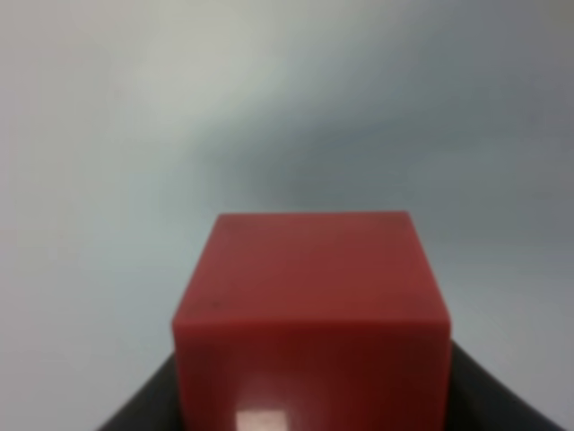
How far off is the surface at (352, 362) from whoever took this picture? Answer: The surface at (352, 362) sits about 3 in away.
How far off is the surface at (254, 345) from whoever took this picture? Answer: The surface at (254, 345) sits about 3 in away.
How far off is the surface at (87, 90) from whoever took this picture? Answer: The surface at (87, 90) sits about 6 in away.
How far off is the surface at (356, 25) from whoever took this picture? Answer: The surface at (356, 25) sits about 6 in away.
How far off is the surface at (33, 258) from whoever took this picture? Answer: The surface at (33, 258) sits about 7 in away.
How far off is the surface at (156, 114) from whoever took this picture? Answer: The surface at (156, 114) sits about 6 in away.
